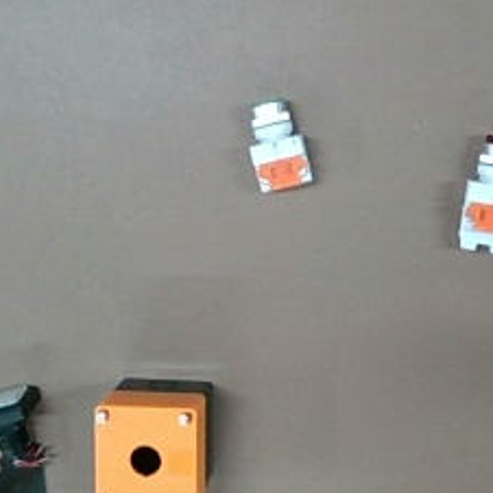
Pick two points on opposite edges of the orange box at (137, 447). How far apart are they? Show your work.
True size ≈ 7.8 cm
Edge pixels: (94, 447), (208, 447)
Apparent size = 208 - 94 = 114 px
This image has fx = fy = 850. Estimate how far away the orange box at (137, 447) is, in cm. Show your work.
Distance = focal length * true size / apparent size = 850 * 7.8 / 114 = 58.2 cm
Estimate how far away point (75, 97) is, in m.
0.621
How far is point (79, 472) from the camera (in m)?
0.651
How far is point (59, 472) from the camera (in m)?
0.651
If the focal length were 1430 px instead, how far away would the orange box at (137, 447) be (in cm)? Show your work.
Distance = focal length * true size / apparent size = 1430 * 7.8 / 114 = 97.8 cm
